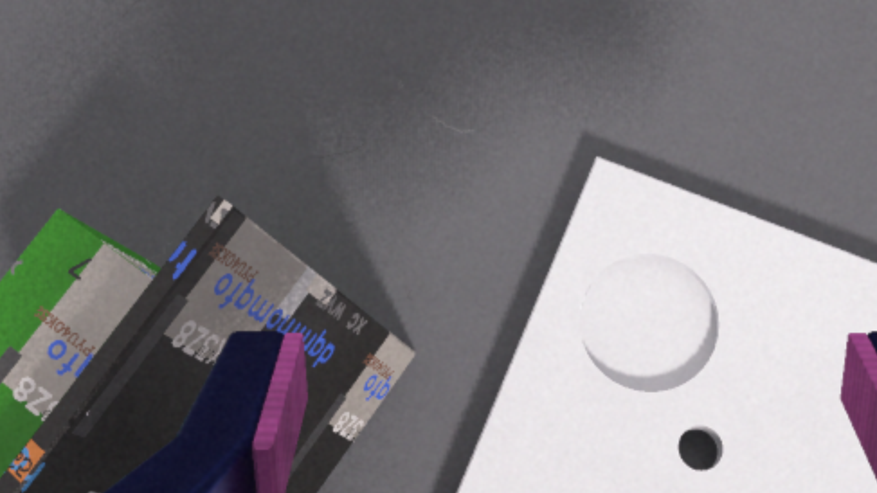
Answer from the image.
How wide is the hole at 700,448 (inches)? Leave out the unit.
0.4
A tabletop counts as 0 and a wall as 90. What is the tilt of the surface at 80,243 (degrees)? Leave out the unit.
0
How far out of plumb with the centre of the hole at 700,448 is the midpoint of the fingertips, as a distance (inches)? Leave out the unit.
1.0
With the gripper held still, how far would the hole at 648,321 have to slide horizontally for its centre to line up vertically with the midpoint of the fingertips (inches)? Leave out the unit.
1.0
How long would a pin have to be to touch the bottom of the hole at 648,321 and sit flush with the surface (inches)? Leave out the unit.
0.2
